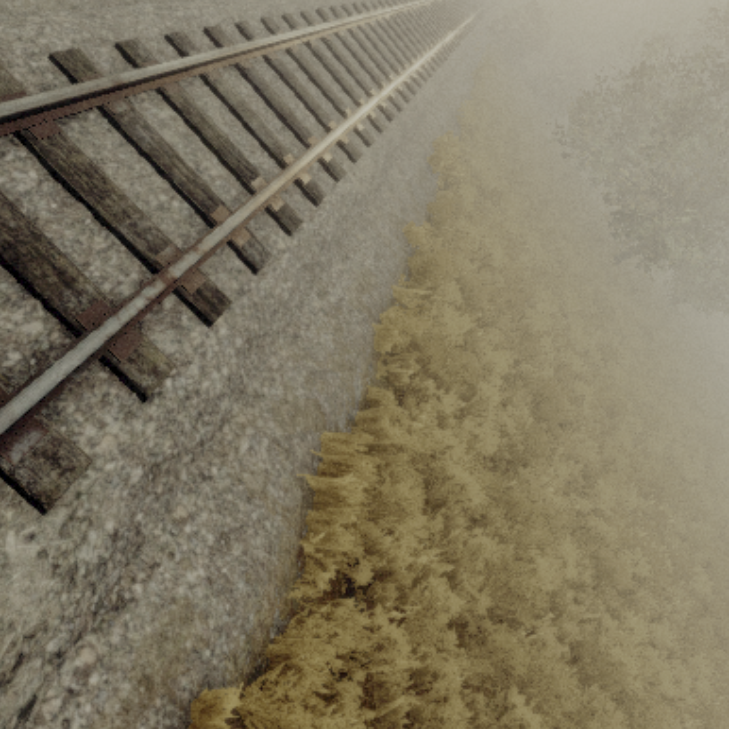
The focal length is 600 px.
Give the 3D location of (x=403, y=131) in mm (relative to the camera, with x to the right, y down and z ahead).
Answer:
(716, -4549, 11593)

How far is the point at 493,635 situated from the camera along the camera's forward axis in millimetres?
5769

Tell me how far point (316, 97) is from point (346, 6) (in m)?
5.63

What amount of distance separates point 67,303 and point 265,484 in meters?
1.90

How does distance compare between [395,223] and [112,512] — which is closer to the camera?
[112,512]

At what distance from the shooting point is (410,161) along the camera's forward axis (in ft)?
37.3

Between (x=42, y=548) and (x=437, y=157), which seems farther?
(x=437, y=157)

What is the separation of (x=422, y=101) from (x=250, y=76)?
7.60 meters

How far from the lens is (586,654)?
287 inches

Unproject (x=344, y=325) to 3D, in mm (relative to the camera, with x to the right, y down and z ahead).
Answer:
(-236, -434, 6512)

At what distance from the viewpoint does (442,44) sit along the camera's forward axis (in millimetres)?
19032

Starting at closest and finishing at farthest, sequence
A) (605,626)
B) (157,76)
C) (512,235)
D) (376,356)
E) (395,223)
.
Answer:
(157,76)
(376,356)
(605,626)
(395,223)
(512,235)

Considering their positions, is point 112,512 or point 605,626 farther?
point 605,626

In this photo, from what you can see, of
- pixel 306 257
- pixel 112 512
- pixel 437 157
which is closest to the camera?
pixel 112 512

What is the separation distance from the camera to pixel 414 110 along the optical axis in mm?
13027

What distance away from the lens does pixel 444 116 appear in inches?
614

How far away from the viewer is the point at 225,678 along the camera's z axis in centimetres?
359

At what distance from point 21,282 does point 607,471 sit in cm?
1056

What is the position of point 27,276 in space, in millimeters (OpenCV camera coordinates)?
(-2072, -543, 3525)

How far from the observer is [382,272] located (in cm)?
794

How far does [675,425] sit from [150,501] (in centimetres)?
1690

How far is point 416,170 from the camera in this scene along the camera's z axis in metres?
11.3
